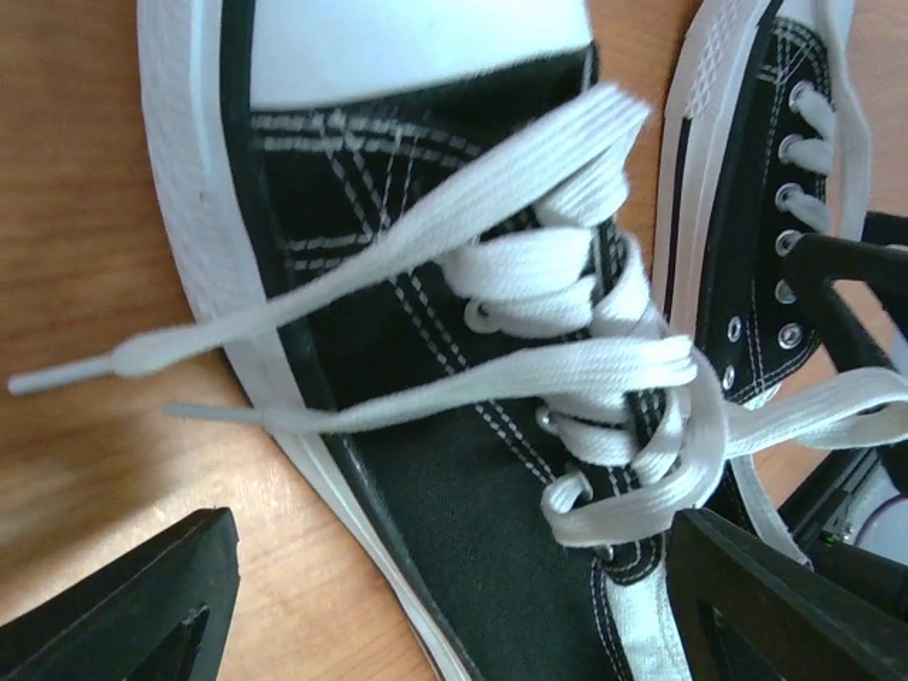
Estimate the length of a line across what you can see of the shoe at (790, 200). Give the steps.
Real span: about 7.8 cm
Endpoints: (658, 191), (866, 206)
Span in pixels = sqrt((866 - 658)^2 + (206 - 191)^2) = 209 px
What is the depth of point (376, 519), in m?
0.109
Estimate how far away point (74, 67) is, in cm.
8.5
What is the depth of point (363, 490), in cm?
10.5
